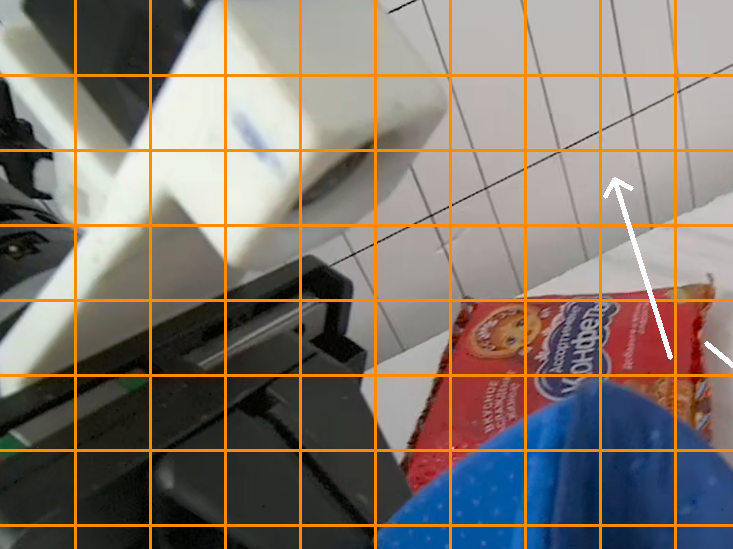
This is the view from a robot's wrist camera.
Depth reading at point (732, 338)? About 52.9 centimetres.
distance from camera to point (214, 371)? About 15.0 centimetres.
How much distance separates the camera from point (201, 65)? About 9.1 centimetres.
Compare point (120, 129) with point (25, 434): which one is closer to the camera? Point (120, 129).
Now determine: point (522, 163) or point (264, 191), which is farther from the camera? Point (522, 163).
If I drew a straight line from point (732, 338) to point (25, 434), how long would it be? About 53.5 centimetres.
